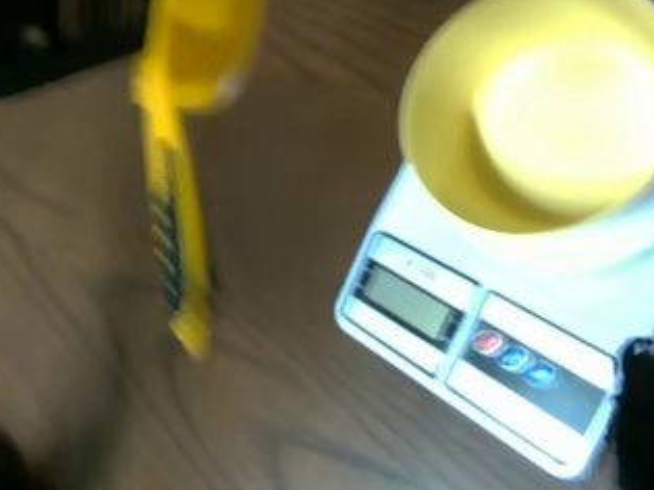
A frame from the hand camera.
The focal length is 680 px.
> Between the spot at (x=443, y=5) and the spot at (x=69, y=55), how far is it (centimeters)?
28.2 cm
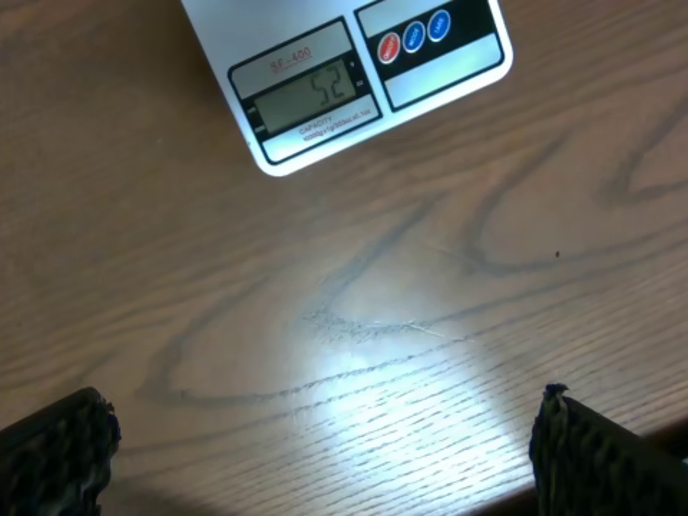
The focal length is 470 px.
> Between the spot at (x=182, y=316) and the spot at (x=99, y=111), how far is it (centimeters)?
12.9 cm
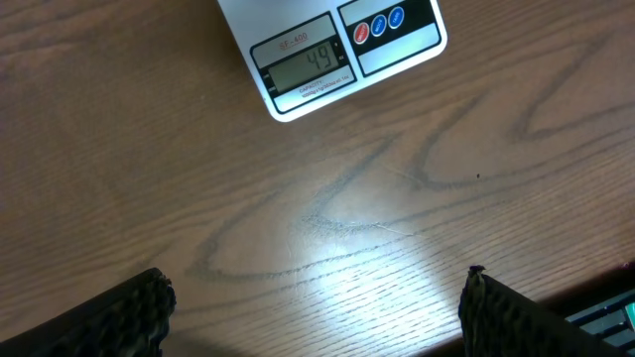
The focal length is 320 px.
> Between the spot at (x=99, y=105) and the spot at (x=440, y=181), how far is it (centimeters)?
29.8 cm
